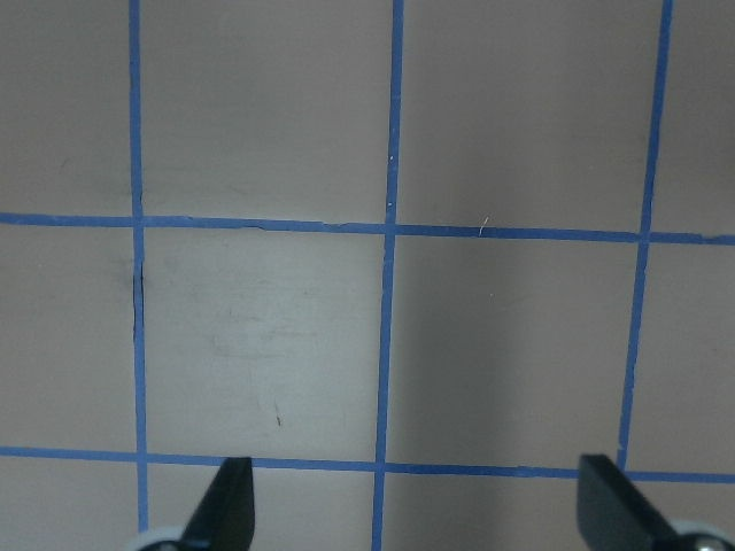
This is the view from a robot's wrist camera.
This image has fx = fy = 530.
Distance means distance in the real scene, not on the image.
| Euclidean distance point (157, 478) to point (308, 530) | 16.2 cm |
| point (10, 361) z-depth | 52.4 cm |
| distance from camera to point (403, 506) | 53.8 cm |
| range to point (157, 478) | 53.8 cm |
